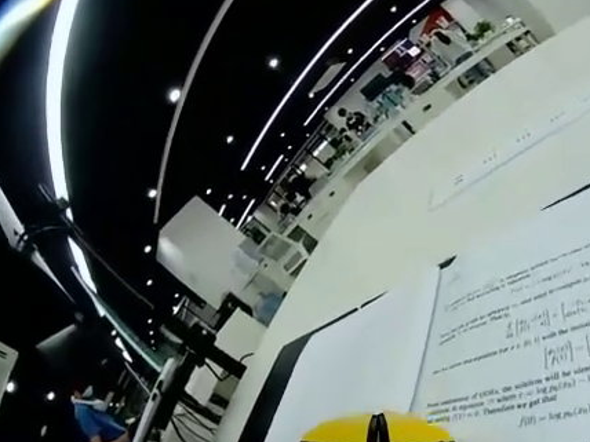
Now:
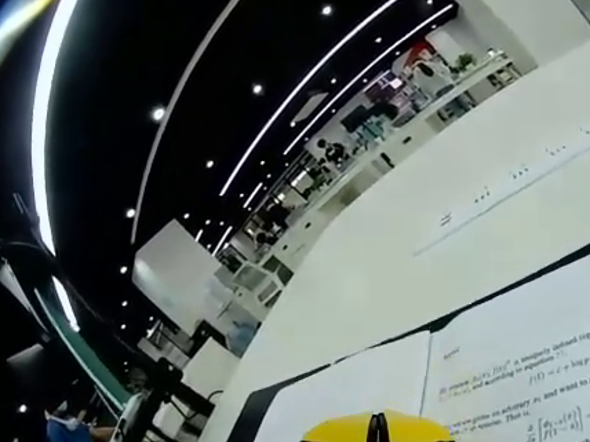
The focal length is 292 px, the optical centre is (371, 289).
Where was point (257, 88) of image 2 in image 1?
[273, 62]
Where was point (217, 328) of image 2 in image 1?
[243, 300]
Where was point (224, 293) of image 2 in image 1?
[249, 265]
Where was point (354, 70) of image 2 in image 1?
[371, 40]
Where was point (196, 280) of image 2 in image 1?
[221, 254]
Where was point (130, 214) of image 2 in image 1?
[152, 194]
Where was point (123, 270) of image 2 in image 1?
[147, 249]
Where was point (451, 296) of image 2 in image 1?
[458, 240]
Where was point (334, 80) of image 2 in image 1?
[351, 50]
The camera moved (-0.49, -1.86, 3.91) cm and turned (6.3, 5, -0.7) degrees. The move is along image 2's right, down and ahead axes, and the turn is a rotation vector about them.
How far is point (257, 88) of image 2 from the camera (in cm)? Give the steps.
Same point in image 1: (273, 62)
Lens distortion: too large to triangulate
Estimated depth: about 335.3 cm
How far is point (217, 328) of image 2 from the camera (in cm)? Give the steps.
Same point in image 1: (243, 300)
Lens distortion: too large to triangulate
Estimated depth: about 378.6 cm
